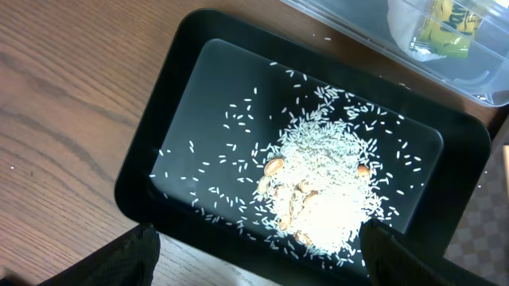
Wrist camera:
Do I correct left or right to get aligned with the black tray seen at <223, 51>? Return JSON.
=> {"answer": "left"}
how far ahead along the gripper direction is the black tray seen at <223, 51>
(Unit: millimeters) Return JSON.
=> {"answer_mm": 189}
